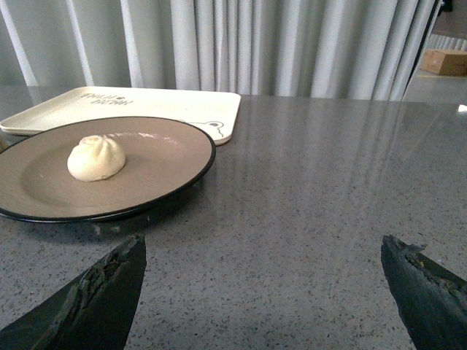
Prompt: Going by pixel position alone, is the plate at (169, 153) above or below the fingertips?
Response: Above

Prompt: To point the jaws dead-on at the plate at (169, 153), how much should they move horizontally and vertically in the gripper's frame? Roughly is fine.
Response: 9 cm left, 8 cm down

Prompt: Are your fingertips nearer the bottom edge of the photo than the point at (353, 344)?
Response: No

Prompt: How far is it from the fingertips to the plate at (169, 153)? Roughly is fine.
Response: Roughly 27 cm

